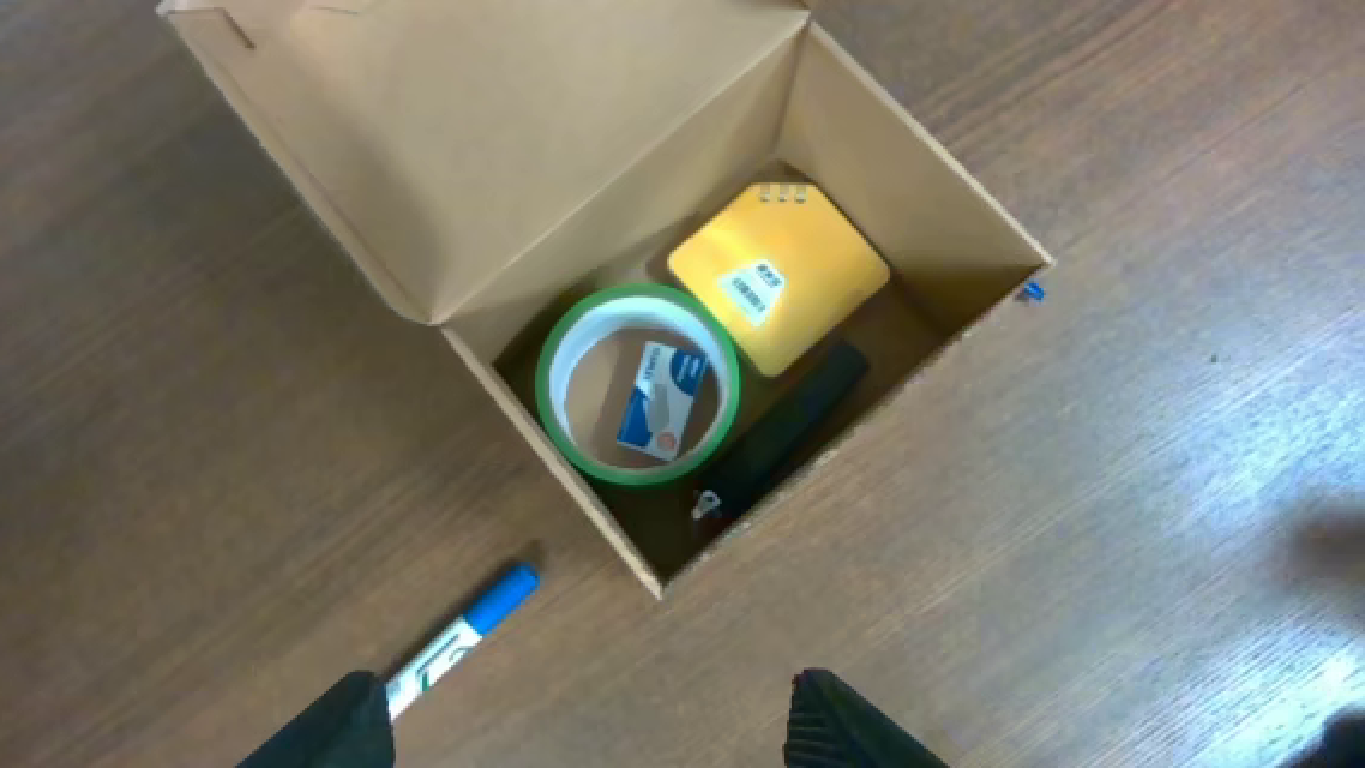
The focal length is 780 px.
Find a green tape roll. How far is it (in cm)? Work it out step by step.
Location: (627, 308)
Endpoints: (536, 385), (740, 385)
Span in pixels = 740 − 536 = 204 px
True span ≈ 8.8 cm
Distance from the camera = focal length × true span ÷ span in pixels = 780 × 8.8 ÷ 204 = 33.6 cm
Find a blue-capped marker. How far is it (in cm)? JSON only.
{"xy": [509, 591], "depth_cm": 37.2}
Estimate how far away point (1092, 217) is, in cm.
38.3
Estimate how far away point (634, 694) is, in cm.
37.3
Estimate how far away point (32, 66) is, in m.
0.450
